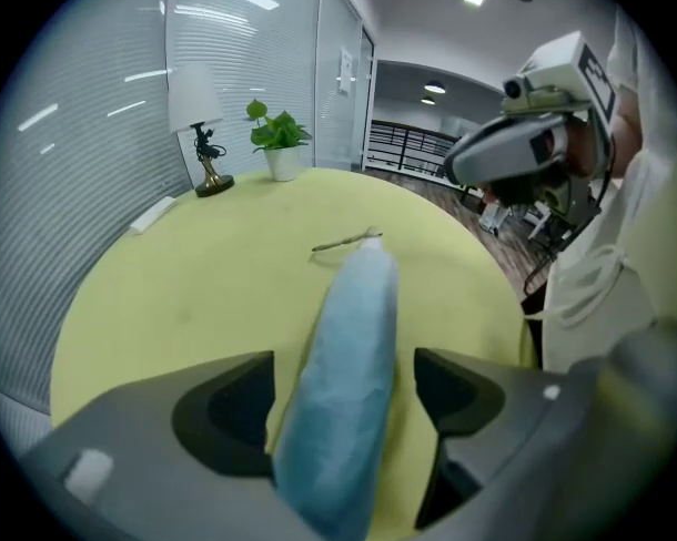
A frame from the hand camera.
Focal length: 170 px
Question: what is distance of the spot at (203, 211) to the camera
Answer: 33.9 centimetres, roughly.

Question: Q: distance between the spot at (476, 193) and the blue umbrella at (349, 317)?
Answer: Looks like 403.0 centimetres.

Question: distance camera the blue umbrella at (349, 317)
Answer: The depth is 10.5 centimetres.

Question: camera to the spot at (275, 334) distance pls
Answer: Its depth is about 15.7 centimetres.

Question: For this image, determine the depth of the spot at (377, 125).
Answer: 267.8 centimetres, roughly.

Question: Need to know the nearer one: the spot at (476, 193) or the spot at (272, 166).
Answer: Closer: the spot at (272, 166)

